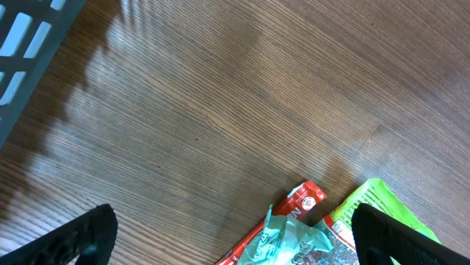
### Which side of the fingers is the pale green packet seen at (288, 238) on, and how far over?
1.9 inches to the right

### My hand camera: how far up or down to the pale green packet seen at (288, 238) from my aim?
4.3 inches down

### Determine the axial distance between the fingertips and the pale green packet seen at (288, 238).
3.2 inches

